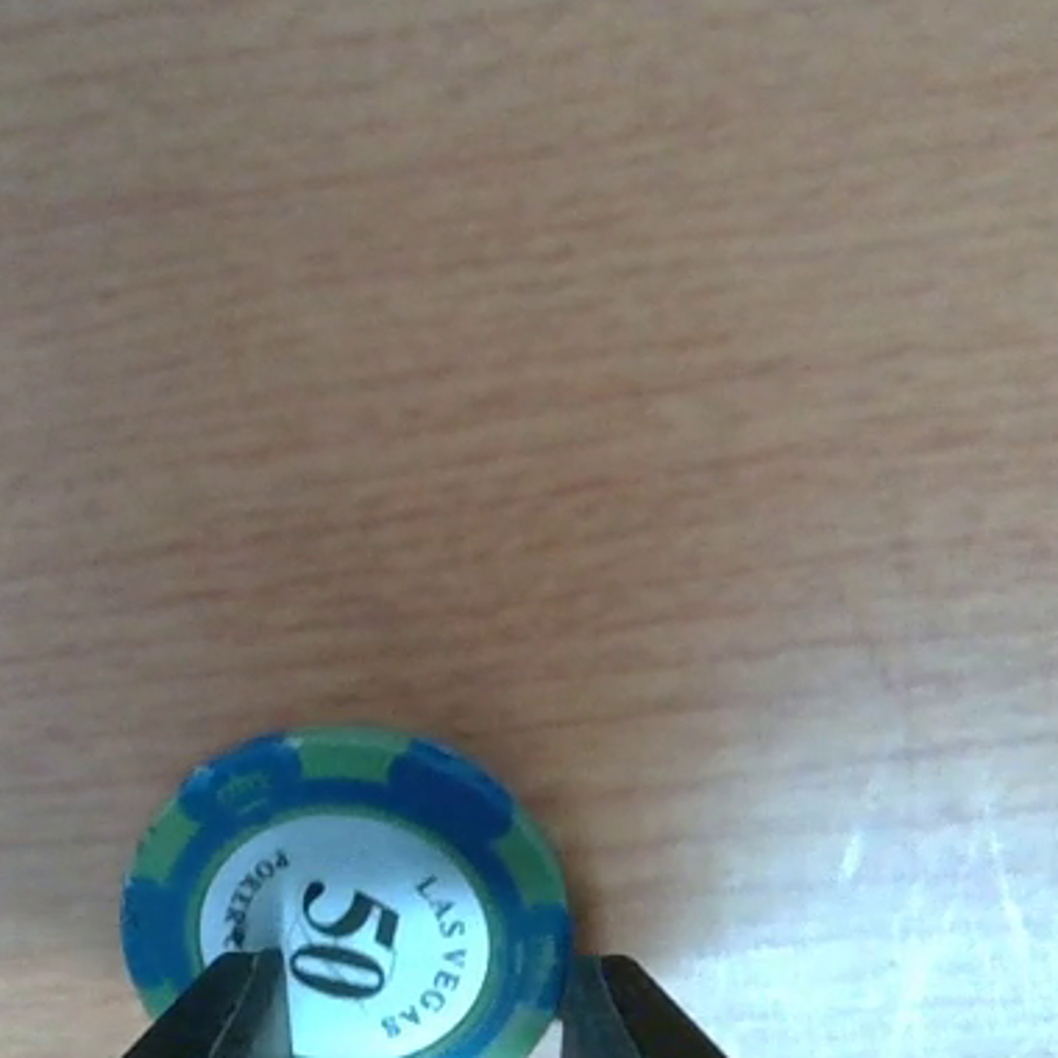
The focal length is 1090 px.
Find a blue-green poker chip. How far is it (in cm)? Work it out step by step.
Location: (366, 850)
Edge pixels: (176, 795), (538, 1041)
Size in the image = sqrt((538 - 176)^2 + (1041 - 795)^2) = 438 px
Physical size ≈ 3.9 cm
Depth = focal length * physical size / size in the image = 1090 * 3.9 / 438 = 9.7 cm
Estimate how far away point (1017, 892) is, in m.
0.093
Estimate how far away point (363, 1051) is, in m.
0.098
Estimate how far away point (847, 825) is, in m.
0.092
